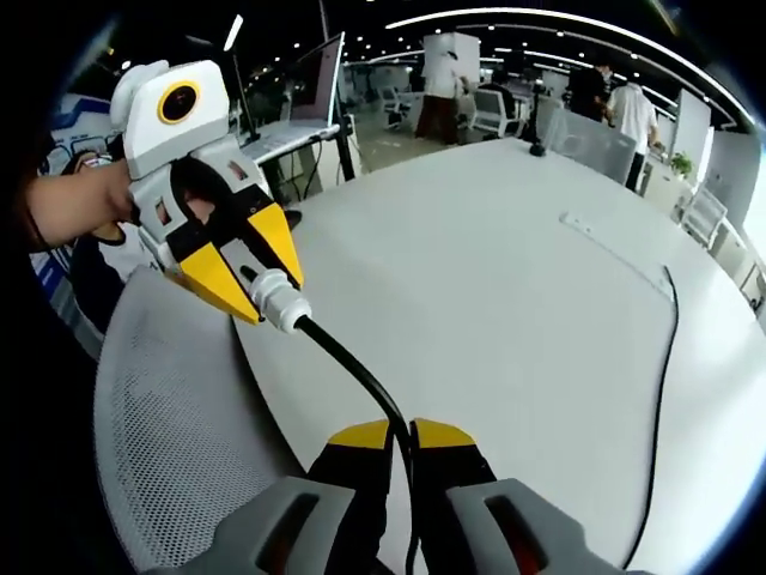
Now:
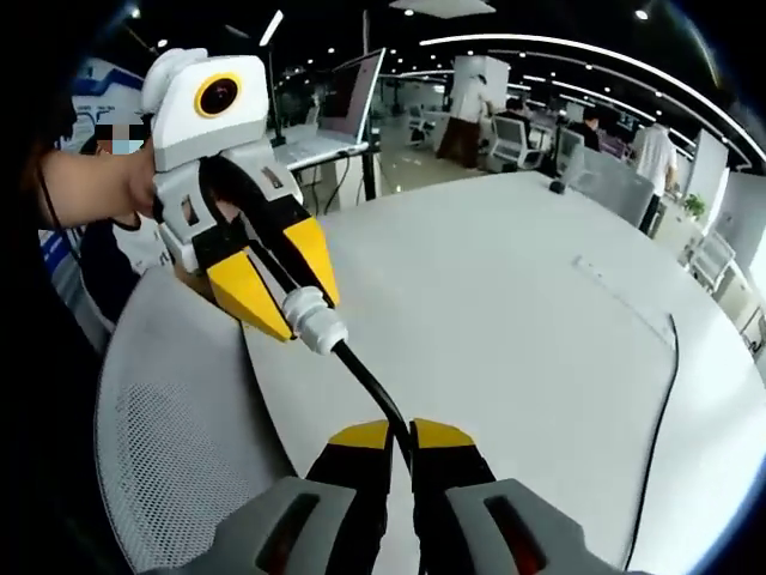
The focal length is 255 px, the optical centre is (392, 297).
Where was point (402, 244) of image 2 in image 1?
[383, 219]
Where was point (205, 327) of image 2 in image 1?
[195, 324]
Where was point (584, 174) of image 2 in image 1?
[567, 138]
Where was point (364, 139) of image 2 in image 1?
[335, 122]
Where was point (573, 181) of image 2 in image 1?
[557, 146]
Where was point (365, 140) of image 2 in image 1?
[336, 123]
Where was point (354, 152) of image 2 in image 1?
[327, 136]
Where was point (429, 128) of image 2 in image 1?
[405, 109]
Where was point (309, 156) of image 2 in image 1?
[281, 145]
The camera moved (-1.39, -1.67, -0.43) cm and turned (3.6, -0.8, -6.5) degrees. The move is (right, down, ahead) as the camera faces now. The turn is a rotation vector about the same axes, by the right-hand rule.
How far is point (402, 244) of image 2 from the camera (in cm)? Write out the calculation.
In image 1: (383, 219)
Lens distortion: small
Corrected for the turn = (383, 219) rotated by (-3.6, 0.8, 6.5) degrees = (395, 236)
Shift in y = 236 - 244 = -8 px, too small to triangulate
Depth by eye ≈ 45.5 cm
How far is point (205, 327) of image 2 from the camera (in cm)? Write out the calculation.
In image 1: (195, 324)
Lens distortion: too large to triangulate
Depth by eye ≈ 26.2 cm
